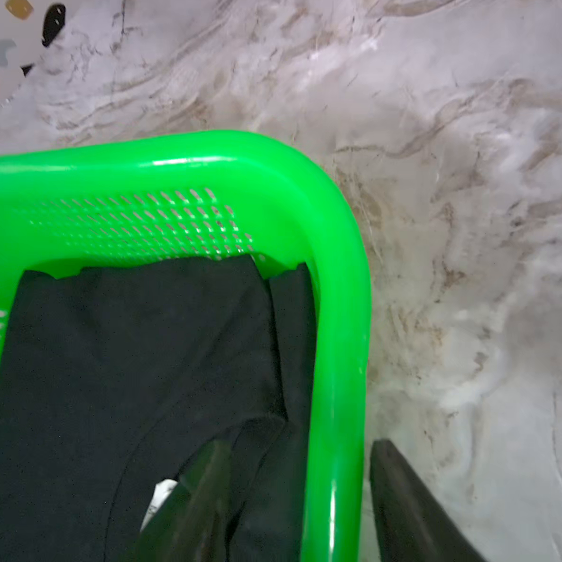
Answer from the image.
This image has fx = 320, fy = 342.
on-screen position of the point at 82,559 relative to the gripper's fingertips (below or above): below
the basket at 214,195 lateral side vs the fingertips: left
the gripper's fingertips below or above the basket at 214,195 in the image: below
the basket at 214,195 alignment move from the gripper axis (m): left by 0.041 and up by 0.053
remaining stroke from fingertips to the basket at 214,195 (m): 0.084
